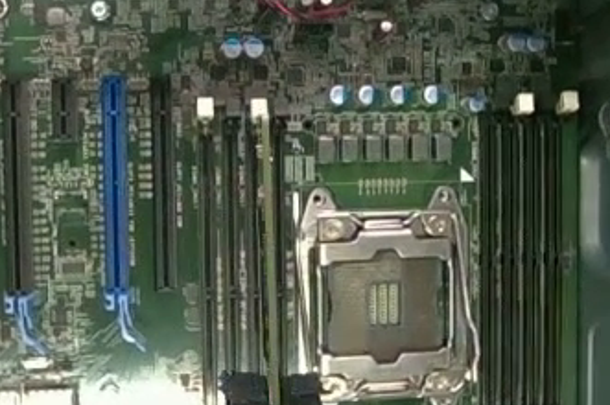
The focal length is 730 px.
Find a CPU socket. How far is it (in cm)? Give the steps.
Location: (384, 326)
Endpoints: (387, 210), (387, 398)
Size in the image = 398 - 210 = 188 px
Physical size ~ 8.4 cm
Distance = focal length * physical size / size in the image = 730 * 8.4 / 188 = 32.6 cm
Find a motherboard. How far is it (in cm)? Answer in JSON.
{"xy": [126, 196], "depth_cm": 31.1}
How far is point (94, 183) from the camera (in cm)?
31.2
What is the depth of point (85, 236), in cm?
31.3
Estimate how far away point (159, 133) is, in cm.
30.5
